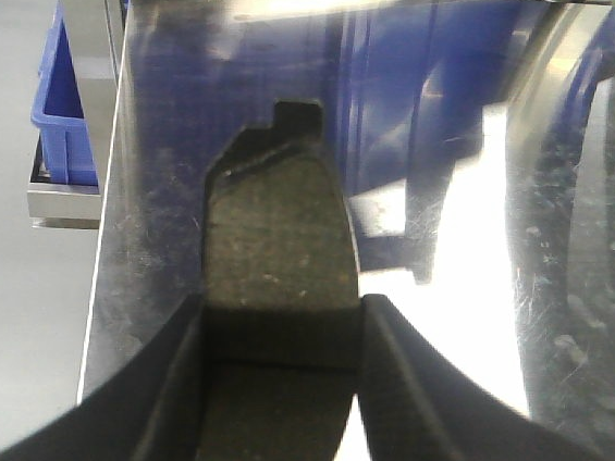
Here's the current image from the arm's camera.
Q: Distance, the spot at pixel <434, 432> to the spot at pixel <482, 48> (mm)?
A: 596 millimeters
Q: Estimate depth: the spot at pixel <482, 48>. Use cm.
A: 59.6 centimeters
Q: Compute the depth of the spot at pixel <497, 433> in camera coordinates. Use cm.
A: 7.2 centimeters
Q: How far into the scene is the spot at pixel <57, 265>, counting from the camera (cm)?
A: 117.1 centimeters
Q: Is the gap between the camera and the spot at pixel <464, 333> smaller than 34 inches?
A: yes
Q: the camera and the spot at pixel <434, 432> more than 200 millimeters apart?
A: no
